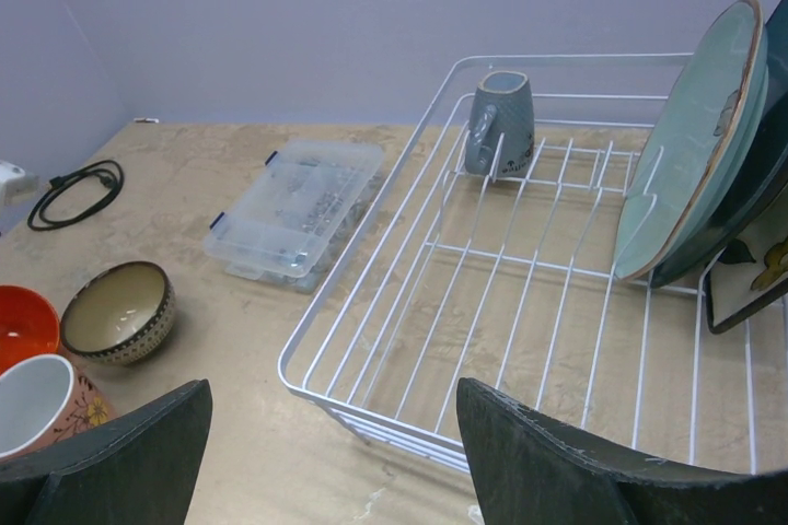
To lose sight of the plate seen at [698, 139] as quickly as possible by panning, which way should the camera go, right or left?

left

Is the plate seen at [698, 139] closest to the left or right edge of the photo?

right

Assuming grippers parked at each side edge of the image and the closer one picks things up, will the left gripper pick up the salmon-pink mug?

yes

